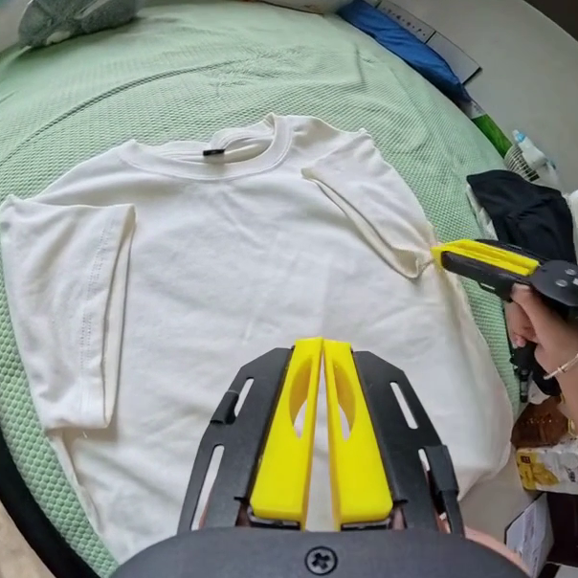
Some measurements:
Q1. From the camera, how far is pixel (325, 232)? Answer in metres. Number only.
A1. 0.325

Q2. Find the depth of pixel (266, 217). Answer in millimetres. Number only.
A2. 308

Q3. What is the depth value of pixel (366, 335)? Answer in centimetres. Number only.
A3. 28.4

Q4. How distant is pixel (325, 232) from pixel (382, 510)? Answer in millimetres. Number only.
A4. 304

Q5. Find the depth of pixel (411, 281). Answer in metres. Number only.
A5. 0.333

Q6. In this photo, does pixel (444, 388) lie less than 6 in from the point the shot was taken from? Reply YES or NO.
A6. NO.

